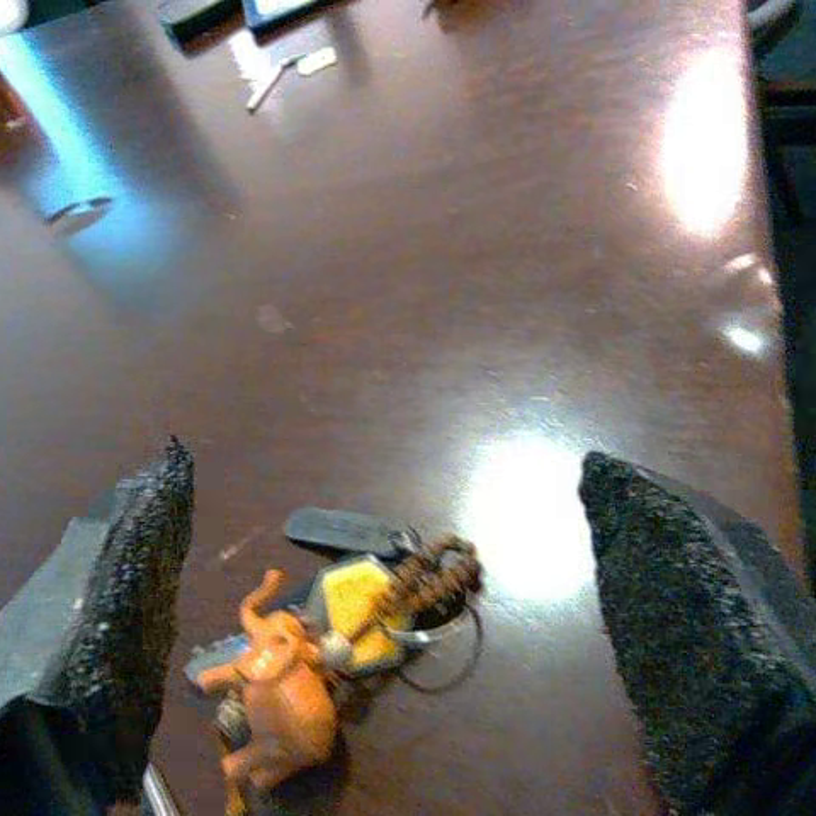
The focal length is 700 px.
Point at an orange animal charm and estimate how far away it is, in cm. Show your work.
Position in the image: (277, 675)
Edges: (240, 604), (290, 773)
Span in pixels = √((290 - 240)² + (773 - 604)²) = 176 px
Physical span ≈ 3.7 cm
Distance from the camera = focal length · physical span / span in pixels = 700 · 3.7 / 176 = 14.7 cm
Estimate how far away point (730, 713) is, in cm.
7.2
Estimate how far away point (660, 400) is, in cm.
15.7
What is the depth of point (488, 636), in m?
0.135
